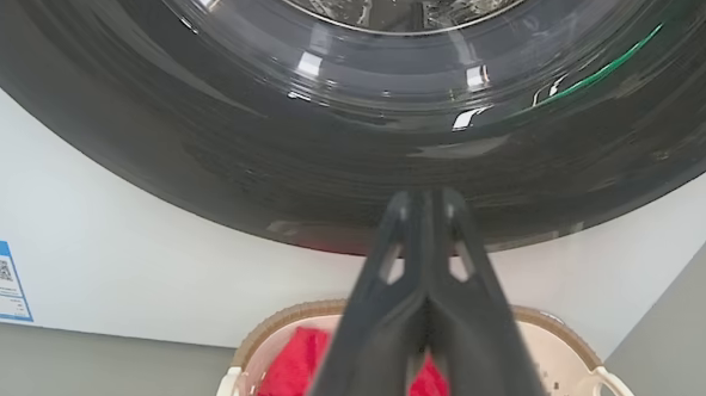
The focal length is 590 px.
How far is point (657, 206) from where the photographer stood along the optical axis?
15.98 inches

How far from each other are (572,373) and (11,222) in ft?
1.462

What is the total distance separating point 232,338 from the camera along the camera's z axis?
0.553 metres

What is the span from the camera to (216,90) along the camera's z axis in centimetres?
33.2

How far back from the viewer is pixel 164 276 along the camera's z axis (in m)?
0.494

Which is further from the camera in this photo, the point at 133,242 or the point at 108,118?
the point at 133,242

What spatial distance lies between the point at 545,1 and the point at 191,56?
0.687ft

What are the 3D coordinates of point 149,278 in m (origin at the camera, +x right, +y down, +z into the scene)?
(-0.158, 0.062, 0.497)

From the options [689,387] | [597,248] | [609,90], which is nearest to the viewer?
[609,90]

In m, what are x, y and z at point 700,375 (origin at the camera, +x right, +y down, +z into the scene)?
(0.391, 0.202, 0.646)

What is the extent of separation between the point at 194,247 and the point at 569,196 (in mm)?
277

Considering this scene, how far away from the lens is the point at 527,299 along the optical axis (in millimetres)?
490

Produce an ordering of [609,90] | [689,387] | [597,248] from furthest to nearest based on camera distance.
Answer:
[689,387] → [597,248] → [609,90]

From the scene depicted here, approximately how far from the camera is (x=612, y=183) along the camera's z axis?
33.8 centimetres

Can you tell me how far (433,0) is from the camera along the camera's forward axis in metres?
0.358

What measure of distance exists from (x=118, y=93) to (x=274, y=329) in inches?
8.43

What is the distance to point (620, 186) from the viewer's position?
0.338 m

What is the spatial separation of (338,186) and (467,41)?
123 mm

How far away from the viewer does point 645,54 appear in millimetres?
295

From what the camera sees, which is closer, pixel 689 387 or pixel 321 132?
pixel 321 132

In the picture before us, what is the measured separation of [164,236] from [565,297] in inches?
12.70

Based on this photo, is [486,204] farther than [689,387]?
No

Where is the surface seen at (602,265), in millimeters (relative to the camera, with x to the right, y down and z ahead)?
(199, 55, 458)
